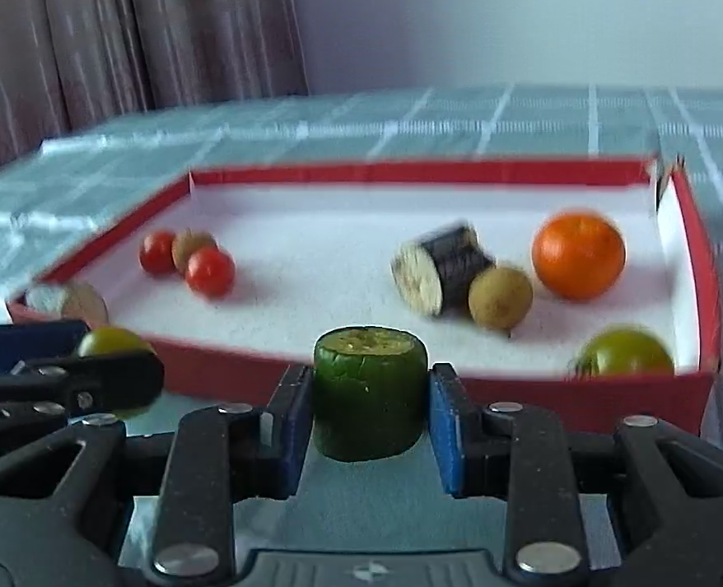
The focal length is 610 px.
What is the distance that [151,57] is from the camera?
1.111 m

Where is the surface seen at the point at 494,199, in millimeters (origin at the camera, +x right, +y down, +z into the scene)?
(80, -56, 360)

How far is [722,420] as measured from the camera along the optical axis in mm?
194

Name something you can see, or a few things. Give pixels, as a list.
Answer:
- tray (540,395)

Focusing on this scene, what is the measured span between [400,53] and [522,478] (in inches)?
52.53

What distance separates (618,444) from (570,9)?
1.149 m

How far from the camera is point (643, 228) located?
0.320 metres

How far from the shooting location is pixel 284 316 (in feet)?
0.995

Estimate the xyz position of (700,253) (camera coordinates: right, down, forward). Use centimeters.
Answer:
(14.7, -1.5, 23.8)

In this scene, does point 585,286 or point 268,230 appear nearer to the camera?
point 585,286

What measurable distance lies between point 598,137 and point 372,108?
26.6 cm

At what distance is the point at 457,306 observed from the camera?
0.287 metres

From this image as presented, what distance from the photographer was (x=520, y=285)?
0.834 ft

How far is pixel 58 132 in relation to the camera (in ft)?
3.242

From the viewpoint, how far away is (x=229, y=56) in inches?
51.38

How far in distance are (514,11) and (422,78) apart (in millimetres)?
270

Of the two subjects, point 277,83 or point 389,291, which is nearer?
point 389,291

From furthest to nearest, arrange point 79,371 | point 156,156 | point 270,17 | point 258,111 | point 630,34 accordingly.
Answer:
point 270,17 → point 630,34 → point 258,111 → point 156,156 → point 79,371
